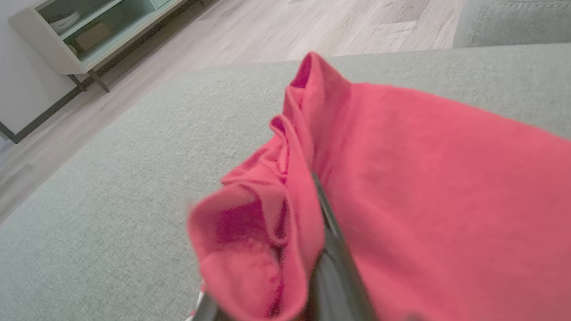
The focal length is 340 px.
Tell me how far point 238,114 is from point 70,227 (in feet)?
0.574

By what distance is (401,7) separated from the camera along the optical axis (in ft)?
3.768

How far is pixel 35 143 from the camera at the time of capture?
5.523 ft

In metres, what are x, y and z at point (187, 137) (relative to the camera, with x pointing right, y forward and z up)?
(-0.091, 0.311, 0.021)

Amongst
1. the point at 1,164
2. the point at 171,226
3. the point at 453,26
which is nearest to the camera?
the point at 171,226

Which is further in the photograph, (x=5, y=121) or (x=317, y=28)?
(x=5, y=121)

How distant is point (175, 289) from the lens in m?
0.186

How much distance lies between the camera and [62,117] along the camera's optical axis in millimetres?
1801

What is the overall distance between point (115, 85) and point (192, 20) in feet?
2.168

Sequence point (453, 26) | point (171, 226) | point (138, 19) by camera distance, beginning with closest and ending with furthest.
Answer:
point (171, 226) → point (453, 26) → point (138, 19)

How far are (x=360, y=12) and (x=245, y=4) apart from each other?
906 mm

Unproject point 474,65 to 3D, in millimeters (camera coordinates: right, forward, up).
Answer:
(135, 238, 68)

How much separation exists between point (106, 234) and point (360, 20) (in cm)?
117.4

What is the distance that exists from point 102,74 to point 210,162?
2165 mm

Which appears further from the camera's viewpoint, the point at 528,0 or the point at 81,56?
the point at 81,56

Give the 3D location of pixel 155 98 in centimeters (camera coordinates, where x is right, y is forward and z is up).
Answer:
(-17.6, 45.0, 8.5)

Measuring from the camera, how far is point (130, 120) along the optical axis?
1.380ft

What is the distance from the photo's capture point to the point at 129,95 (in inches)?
63.45

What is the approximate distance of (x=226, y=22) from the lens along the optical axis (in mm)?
1798

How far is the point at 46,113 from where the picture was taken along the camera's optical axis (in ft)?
6.199

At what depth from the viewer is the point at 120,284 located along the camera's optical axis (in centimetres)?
20.8

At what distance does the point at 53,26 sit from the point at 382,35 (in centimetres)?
158.9
